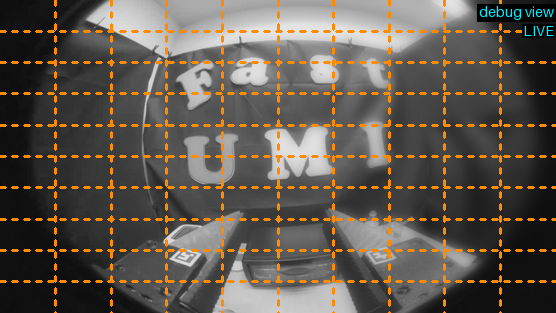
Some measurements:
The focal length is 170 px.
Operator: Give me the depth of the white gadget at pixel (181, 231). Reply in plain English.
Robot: The camera sees the white gadget at pixel (181, 231) at a depth of 54.0 cm.
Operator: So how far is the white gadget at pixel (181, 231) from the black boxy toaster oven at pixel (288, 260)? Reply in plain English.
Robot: The 3D distance between the white gadget at pixel (181, 231) and the black boxy toaster oven at pixel (288, 260) comes to 44.9 cm.
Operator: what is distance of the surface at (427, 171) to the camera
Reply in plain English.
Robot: The surface at (427, 171) lies at roughly 87.3 cm from the camera.
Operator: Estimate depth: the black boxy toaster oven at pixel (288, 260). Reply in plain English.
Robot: The black boxy toaster oven at pixel (288, 260) lies at roughly 37.4 cm from the camera.
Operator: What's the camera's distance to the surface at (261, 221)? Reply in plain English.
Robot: The depth of the surface at (261, 221) is 83.2 cm.
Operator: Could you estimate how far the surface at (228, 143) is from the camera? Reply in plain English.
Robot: The surface at (228, 143) sits 85.0 cm from the camera.
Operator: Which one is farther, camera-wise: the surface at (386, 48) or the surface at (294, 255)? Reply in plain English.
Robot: As for the surface at (386, 48) and the surface at (294, 255), the farther away is the surface at (386, 48).
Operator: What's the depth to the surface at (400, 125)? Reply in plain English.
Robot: The depth of the surface at (400, 125) is 88.9 cm.
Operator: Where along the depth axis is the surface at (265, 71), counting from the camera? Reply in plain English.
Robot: The surface at (265, 71) has a depth from the camera of 86.7 cm.
